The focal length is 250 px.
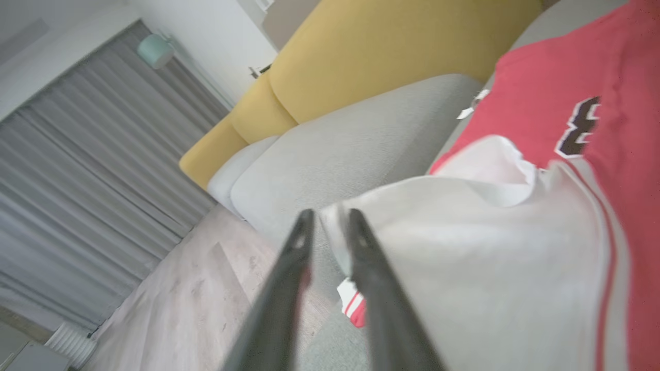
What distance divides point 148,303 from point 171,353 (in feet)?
3.794

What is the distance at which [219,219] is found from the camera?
2.479 m

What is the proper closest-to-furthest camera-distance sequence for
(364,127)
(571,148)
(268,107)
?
(571,148), (364,127), (268,107)

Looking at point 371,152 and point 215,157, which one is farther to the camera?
point 215,157

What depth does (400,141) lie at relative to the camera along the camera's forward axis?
48.5cm

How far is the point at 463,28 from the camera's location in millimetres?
555

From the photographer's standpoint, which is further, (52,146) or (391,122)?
(52,146)

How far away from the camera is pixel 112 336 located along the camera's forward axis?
2085mm

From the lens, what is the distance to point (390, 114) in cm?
56.3

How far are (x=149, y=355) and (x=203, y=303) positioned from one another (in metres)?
0.424

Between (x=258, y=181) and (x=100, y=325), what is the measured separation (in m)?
3.292

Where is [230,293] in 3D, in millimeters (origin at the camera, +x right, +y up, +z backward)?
(-497, -493, -1250)

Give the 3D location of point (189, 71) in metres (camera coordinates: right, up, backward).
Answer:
(-1.670, 1.481, -2.934)

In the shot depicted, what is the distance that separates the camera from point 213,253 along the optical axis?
6.119 feet

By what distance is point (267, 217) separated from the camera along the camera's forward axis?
66.6 centimetres

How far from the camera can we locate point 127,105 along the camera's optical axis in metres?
2.672

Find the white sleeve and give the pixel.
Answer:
(464, 248)

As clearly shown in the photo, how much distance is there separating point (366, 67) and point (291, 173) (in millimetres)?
439
